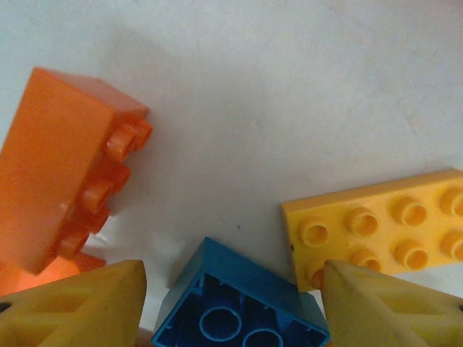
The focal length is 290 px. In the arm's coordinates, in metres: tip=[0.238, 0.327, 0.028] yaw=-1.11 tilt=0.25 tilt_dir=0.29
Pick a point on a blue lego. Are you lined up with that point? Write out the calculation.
Blue lego: at (226, 301)
Going straight down, the gripper lands at: (234, 275)
Error right in the picture ≈ -0.003 m
Error up in the picture ≈ -0.004 m
Picture right, in the arm's axes = (cos(yaw), sin(yaw)) = (cos(-1.11), sin(-1.11)) = (0.445, -0.896)
Picture up, in the arm's axes = (-sin(yaw), cos(yaw)) = (0.896, 0.445)
Move = error right × picture right + error up × picture up = -0.003 × (0.445, -0.896) + (-0.004) × (0.896, 0.445) = (-0.005, 0.001) m
Target = tip + move = (0.238, 0.327) + (-0.005, 0.001) = (0.233, 0.328) m
Length of the move = √((-0.005)² + 0.001²) = 0.005 m
Lined up (within 0.02 m)? 0.005 < 0.02, so yes
